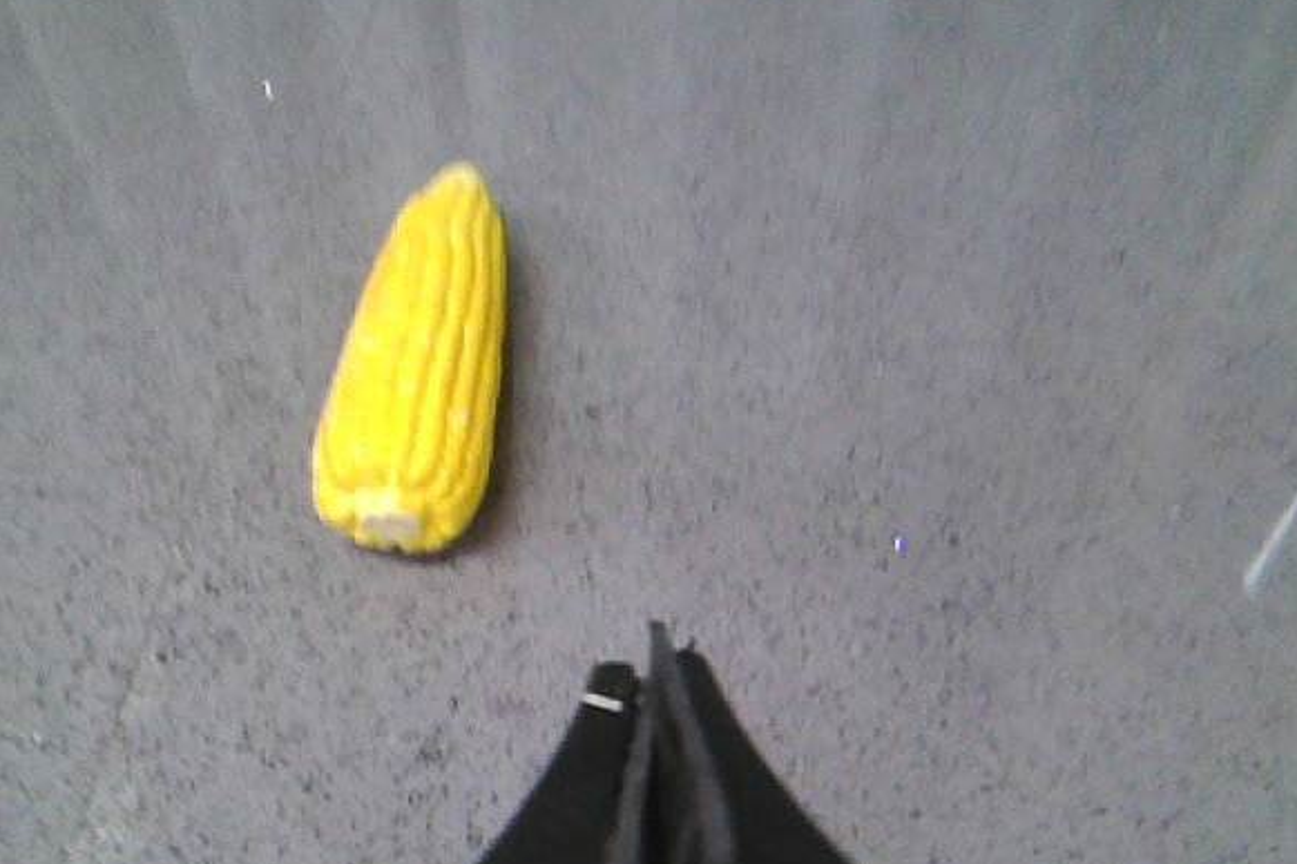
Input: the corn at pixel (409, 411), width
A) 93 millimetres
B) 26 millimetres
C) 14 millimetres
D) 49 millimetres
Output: D
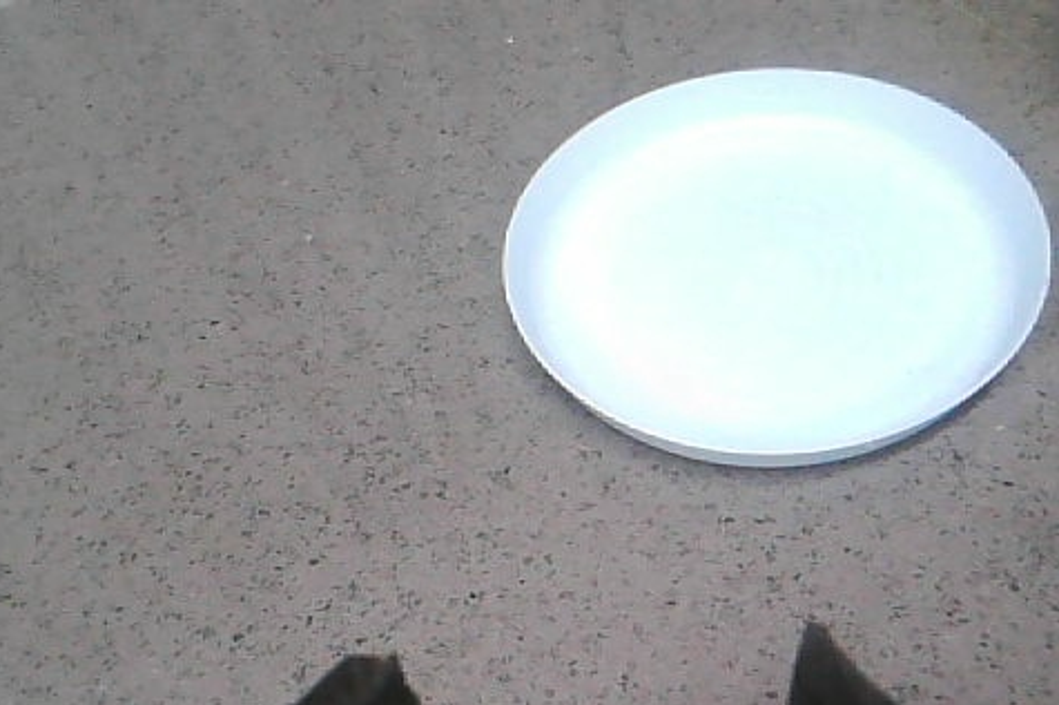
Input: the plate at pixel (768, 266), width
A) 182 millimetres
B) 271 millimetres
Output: A
